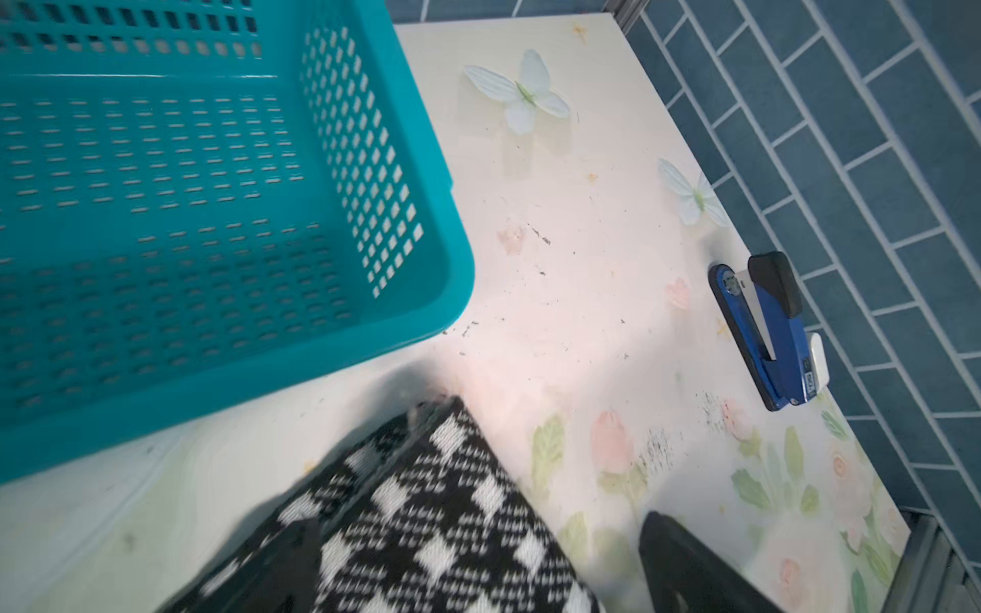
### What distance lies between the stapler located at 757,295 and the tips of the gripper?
Approx. 418 mm

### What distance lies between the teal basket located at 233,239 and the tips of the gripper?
Approx. 231 mm

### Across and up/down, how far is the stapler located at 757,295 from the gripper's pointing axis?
Right by 302 mm and down by 52 mm

